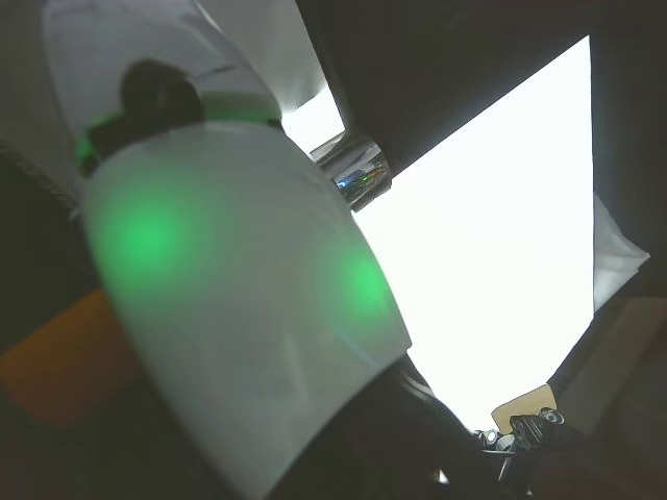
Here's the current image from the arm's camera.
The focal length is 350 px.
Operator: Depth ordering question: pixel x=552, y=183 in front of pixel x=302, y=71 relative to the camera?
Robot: no
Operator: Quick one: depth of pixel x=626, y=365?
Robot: approx. 1.820 m
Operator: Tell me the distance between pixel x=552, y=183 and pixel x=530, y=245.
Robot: approx. 0.089 m
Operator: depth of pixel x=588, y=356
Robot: approx. 1.915 m
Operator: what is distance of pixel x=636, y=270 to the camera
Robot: approx. 0.644 m
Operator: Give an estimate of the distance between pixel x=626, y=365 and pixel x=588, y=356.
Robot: approx. 0.179 m
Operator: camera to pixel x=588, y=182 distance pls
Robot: approx. 0.524 m
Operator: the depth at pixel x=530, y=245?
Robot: approx. 0.475 m
